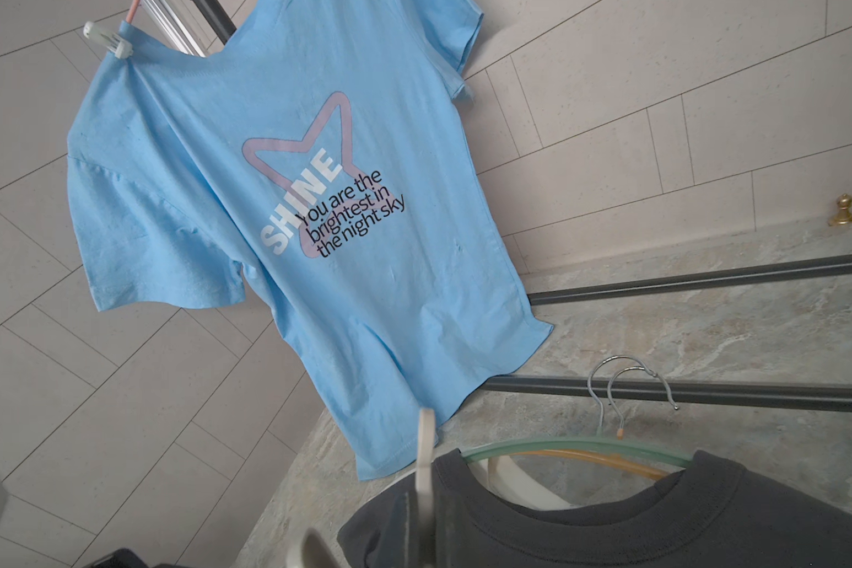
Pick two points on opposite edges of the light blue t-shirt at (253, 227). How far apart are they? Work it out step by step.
Physical size ≈ 46.9 cm
Endpoints: (85, 265), (476, 178)
Size in pixels = sqrt((476 - 85)^2 + (265 - 178)^2) = 401 px
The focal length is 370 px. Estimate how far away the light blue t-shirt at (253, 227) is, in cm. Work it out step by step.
Distance = focal length * physical size / size in pixels = 370 * 46.9 / 401 = 43.3 cm
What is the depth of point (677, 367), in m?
0.43
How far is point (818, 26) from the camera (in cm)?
37.5
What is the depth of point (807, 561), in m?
0.19
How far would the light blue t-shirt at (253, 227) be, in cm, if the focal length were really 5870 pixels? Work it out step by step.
Distance = focal length * physical size / size in pixels = 5870 * 46.9 / 401 = 686.5 cm
